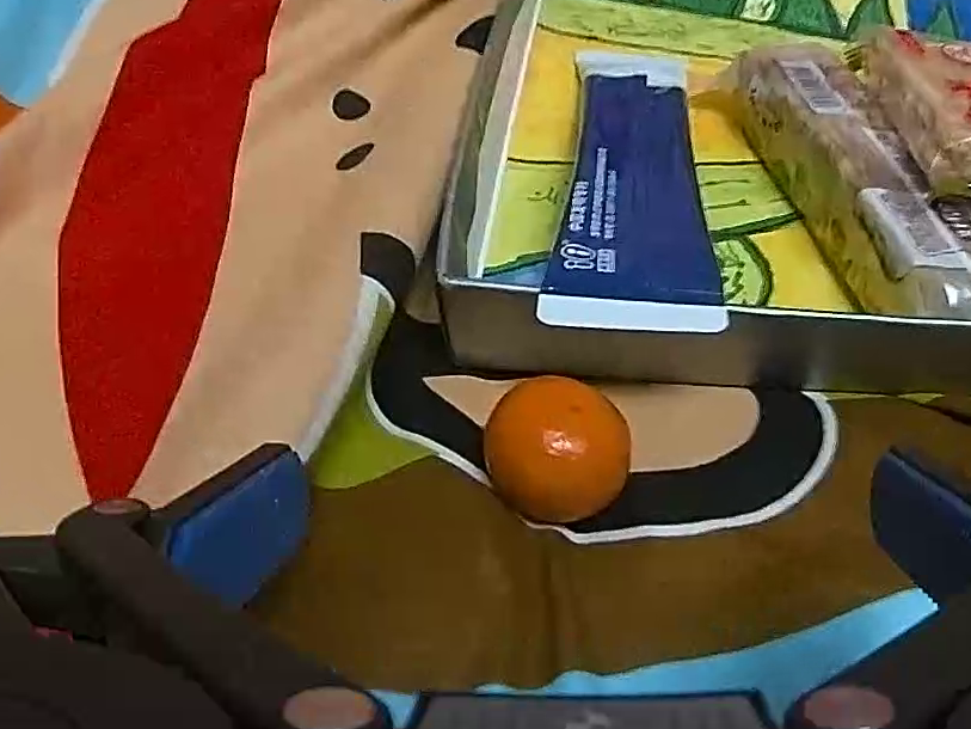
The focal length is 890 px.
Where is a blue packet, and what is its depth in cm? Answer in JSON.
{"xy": [633, 263], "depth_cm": 21.7}
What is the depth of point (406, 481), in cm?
19.0
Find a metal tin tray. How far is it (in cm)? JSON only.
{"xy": [495, 328], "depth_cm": 21.2}
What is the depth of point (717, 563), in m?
0.180
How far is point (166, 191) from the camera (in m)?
0.236
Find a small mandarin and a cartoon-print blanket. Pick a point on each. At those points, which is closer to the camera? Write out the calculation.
Small mandarin: at (554, 435), depth ≈ 18.4 cm
Cartoon-print blanket: at (23, 203), depth ≈ 21.1 cm
Compare the depths: 18.4 < 21.1
Closer to the camera: small mandarin
